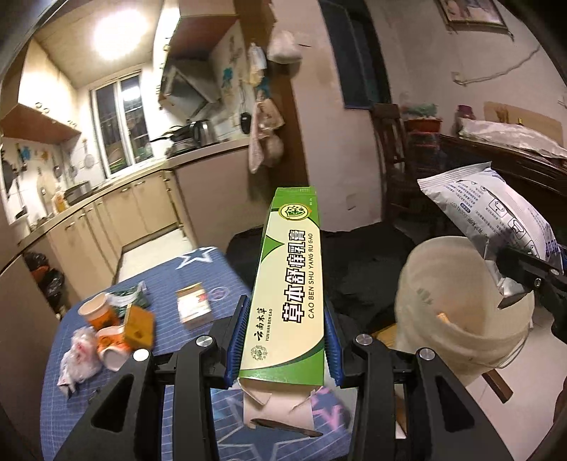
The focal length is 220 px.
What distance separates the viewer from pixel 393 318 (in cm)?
65.6

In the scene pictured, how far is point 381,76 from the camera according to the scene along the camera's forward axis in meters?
1.343

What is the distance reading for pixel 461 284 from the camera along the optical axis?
0.329 m

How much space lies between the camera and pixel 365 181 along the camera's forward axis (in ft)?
4.250

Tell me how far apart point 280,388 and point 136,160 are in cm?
320.7

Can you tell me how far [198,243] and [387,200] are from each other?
1.267 meters

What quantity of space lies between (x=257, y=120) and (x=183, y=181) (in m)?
0.466

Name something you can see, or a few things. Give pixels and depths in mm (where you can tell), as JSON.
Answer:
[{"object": "small flat box", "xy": [193, 309], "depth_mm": 342}, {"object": "yellow-brown box", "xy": [139, 325], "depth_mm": 298}, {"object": "long green-and-cream carton", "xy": [289, 284], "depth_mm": 108}, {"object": "dark green packet", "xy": [129, 296], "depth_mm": 393}, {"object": "crumpled plastic wrapper", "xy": [80, 358]}]

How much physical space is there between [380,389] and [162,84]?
243.3cm

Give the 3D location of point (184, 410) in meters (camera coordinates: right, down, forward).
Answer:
(-0.028, 0.048, 0.042)

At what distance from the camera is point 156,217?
2.238 metres

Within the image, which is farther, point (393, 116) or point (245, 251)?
point (393, 116)

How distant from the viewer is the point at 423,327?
21.3cm

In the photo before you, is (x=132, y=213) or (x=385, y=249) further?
(x=132, y=213)

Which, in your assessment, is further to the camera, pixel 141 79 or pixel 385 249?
pixel 141 79

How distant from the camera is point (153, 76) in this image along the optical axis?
1883 millimetres

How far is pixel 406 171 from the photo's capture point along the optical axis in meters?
1.413

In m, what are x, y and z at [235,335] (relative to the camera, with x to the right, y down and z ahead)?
(-0.020, 0.039, 0.083)
